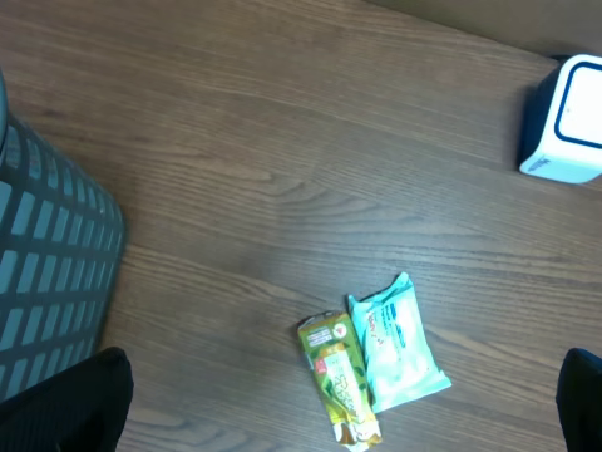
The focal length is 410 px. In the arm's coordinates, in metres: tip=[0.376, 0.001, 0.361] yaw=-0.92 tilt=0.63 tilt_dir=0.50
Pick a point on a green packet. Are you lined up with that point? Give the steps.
Green packet: at (326, 332)
Going straight down, the gripper lands at: (301, 312)
Offset right in the image ≈ 0.025 m
Offset up in the image ≈ -0.017 m
Image right, in the arm's axes = (cos(yaw), sin(yaw)) = (cos(-0.92), sin(-0.92)) = (0.606, -0.796)
Image up, in the arm's axes = (-sin(yaw), cos(yaw)) = (0.796, 0.606)
Move = offset right · image right + offset up · image up = 0.025 · (0.606, -0.796) + (-0.017) · (0.796, 0.606) = (0.002, -0.030) m
Target = tip + move = (0.376, 0.001) + (0.002, -0.030) = (0.378, -0.029) m
Distance to move = √(0.002² + (-0.030)²) = 0.030 m
Lined up (within 0.02 m)? 0.030 ≥ 0.02, so no
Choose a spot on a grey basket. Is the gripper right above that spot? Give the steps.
Grey basket: at (28, 219)
Going straight down, the gripper lands at: (301, 312)
Offset right in the image ≈ -0.174 m
Offset up in the image ≈ 0.063 m
Image right, in the arm's axes = (cos(yaw), sin(yaw)) = (cos(-0.92), sin(-0.92)) = (0.606, -0.796)
Image up, in the arm's axes = (-sin(yaw), cos(yaw)) = (0.796, 0.606)
Move = offset right · image right + offset up · image up = -0.174 · (0.606, -0.796) + 0.063 · (0.796, 0.606) = (-0.055, 0.177) m
Target = tip + move = (0.376, 0.001) + (-0.055, 0.177) = (0.321, 0.178) m
Distance to move = √((-0.055)² + 0.177²) = 0.185 m
Lined up (within 0.02 m)? 0.185 ≥ 0.02, so no
